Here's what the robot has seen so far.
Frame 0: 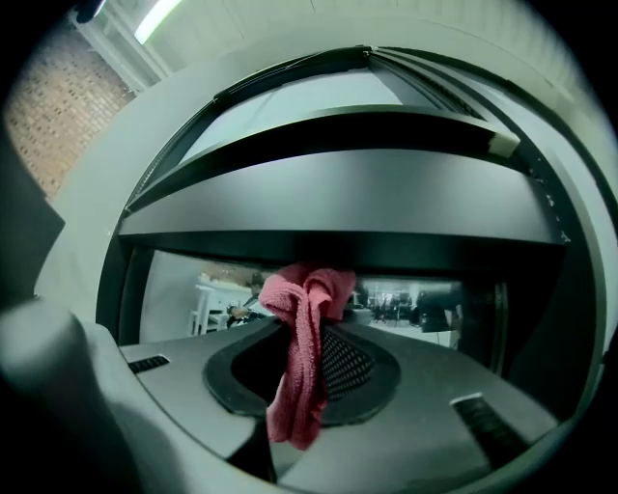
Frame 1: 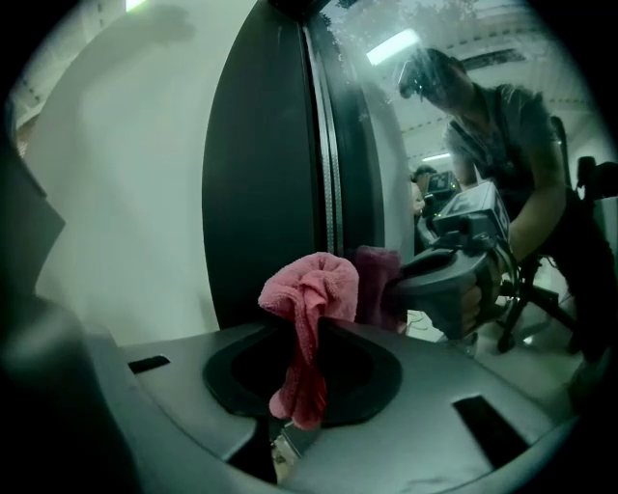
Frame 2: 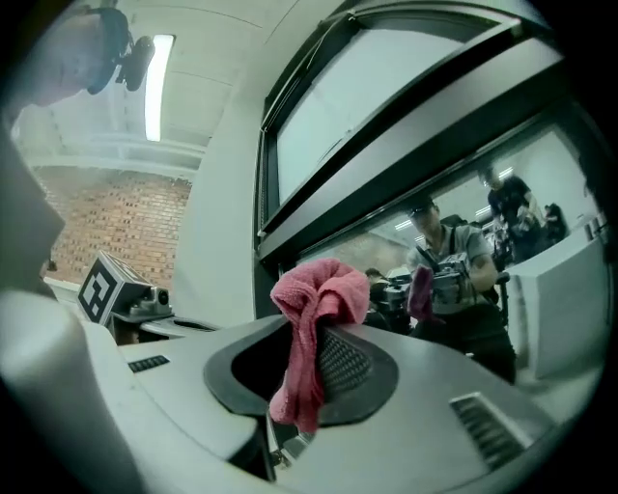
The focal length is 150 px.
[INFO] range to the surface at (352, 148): 21.9 centimeters
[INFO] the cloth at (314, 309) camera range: 8.7 centimeters
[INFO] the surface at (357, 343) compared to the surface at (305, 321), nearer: the surface at (357, 343)
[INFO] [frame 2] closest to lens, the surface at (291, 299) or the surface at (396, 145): the surface at (291, 299)
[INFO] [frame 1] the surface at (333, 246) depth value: 14.1 centimeters
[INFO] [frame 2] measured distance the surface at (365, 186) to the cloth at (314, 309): 19.3 centimeters
